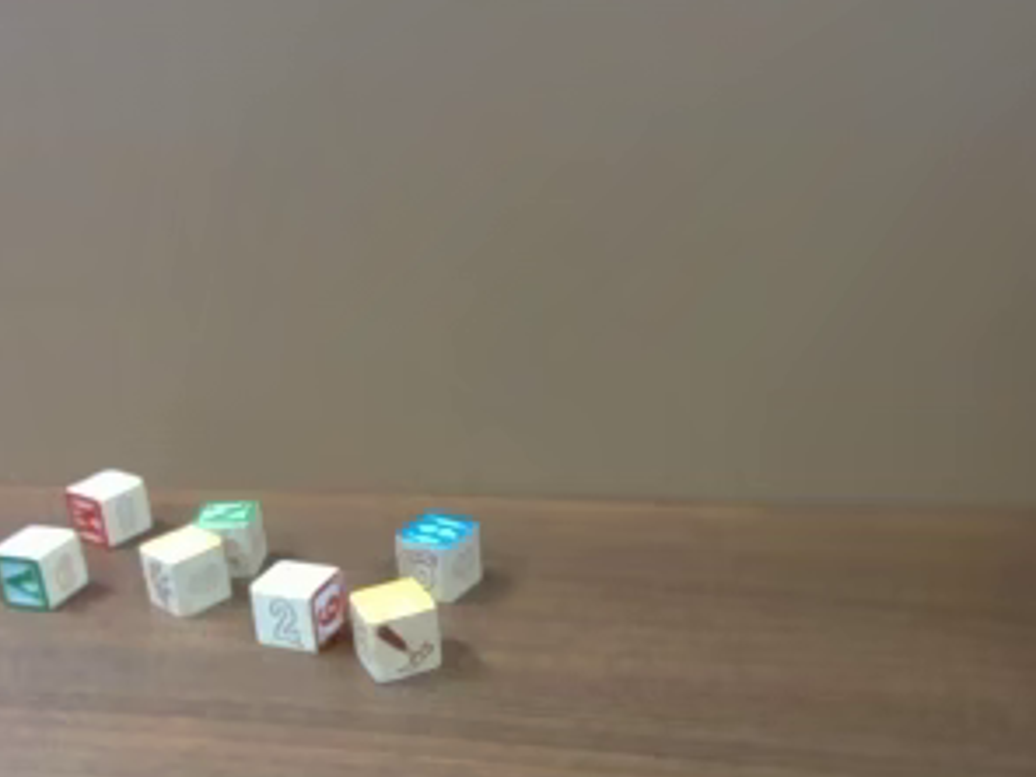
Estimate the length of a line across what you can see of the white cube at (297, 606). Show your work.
Actual size ≈ 3.9 cm
Edge pixels: (297, 561), (297, 649)
Apparent size = 649 - 561 = 88 px
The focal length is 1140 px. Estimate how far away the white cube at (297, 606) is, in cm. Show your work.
Depth = focal length * actual size / apparent size = 1140 * 3.9 / 88 = 50.5 cm
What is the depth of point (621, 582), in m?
0.55
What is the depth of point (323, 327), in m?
0.62
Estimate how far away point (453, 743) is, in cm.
43.6
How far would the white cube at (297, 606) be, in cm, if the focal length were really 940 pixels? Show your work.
Depth = focal length * actual size / apparent size = 940 * 3.9 / 88 = 41.7 cm
